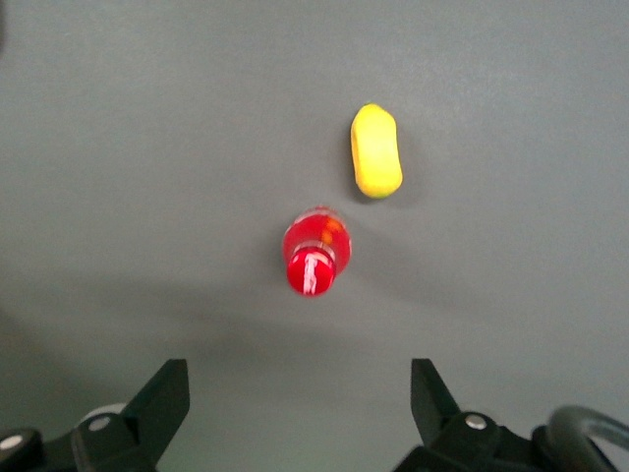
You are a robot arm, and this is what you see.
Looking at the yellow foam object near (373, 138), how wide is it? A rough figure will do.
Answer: 39 millimeters
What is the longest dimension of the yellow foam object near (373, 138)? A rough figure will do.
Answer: 85 millimeters
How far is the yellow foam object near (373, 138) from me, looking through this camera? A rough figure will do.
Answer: 324 millimeters
